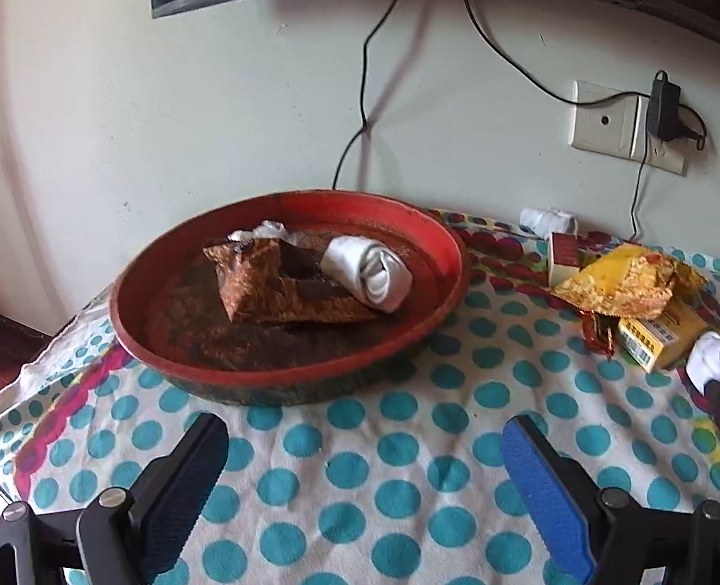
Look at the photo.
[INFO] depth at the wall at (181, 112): 52.1 cm
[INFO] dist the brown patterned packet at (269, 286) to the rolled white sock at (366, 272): 7.6 cm
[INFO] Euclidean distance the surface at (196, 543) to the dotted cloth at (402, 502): 11.4 cm
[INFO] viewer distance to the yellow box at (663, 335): 23.9 cm
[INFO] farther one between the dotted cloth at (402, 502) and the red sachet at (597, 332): the red sachet
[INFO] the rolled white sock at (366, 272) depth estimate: 29.7 cm
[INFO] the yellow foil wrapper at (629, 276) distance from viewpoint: 27.5 cm
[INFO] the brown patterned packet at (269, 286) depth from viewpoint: 26.5 cm
